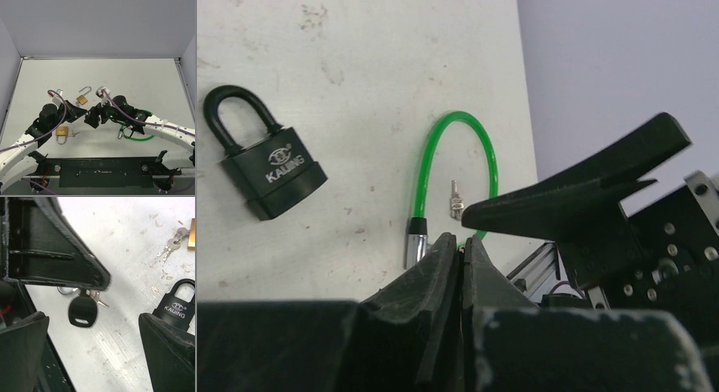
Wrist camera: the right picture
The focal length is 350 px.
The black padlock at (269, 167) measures 5 centimeters across.
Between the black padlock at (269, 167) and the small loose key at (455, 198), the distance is 27 centimeters.
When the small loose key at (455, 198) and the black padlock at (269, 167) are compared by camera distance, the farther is the small loose key.
